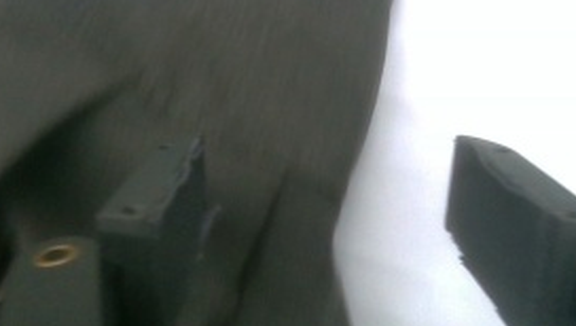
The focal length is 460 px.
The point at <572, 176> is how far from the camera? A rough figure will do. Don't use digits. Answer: eighteen centimetres
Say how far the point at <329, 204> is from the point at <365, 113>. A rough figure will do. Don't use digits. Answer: four centimetres
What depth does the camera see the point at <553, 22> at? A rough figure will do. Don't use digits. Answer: twenty centimetres
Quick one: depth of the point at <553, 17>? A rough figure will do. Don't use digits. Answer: twenty centimetres
